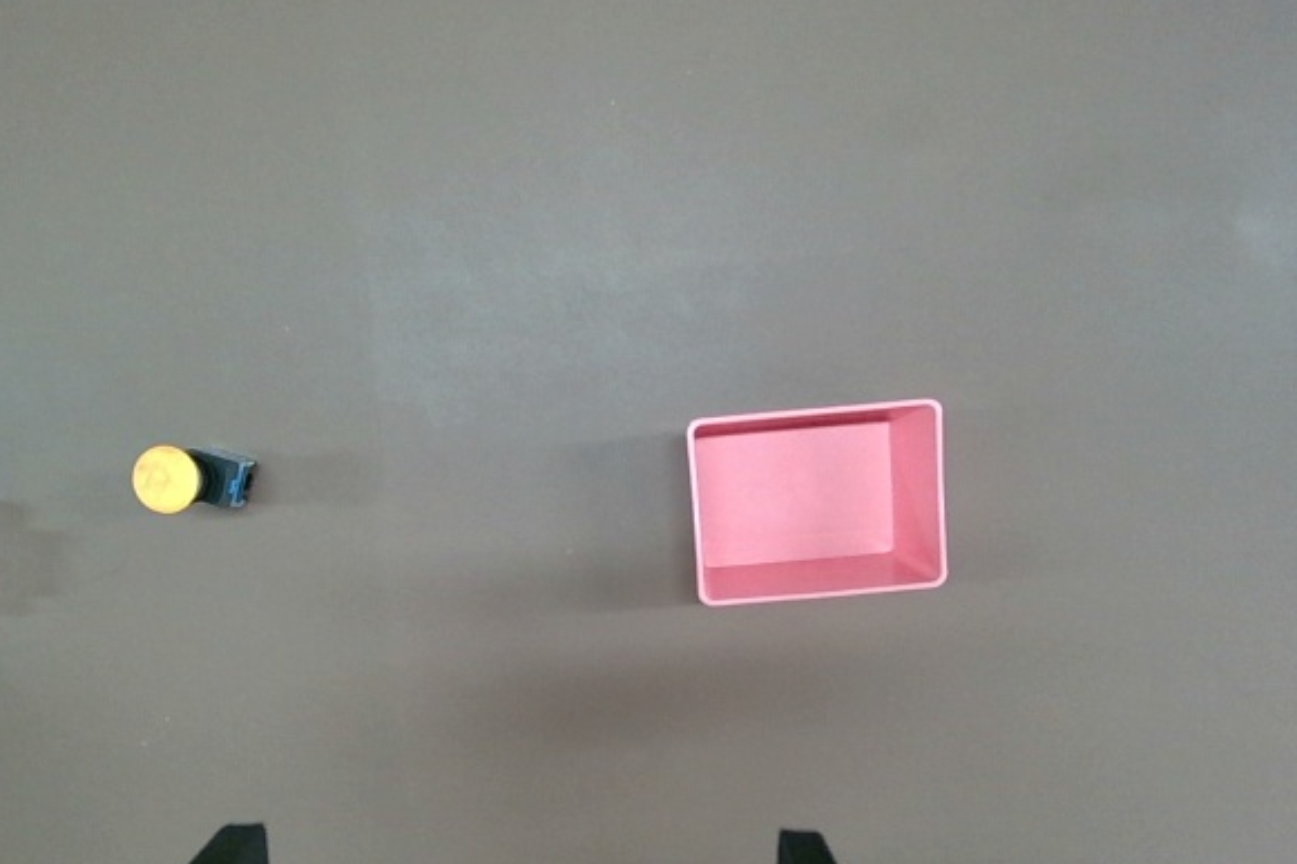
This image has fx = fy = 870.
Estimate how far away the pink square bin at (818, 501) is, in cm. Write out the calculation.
True size ≈ 15.2 cm
Opposite edges: (695, 513), (944, 492)
Apparent size = √((944 - 695)² + (513 - 492)²) = 250 px
Depth = focal length × true size / apparent size = 870 × 15.2 / 250 = 52.9 cm
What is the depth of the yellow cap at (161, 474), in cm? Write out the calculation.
True size ≈ 4.1 cm
Opposite edges: (142, 455), (191, 504)
Apparent size = √((191 - 142)² + (504 - 455)²) = 69 px
Depth = focal length × true size / apparent size = 870 × 4.1 / 69 = 51.7 cm
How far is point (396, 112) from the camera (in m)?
0.53
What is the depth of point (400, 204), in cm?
54.1
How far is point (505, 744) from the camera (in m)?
0.59
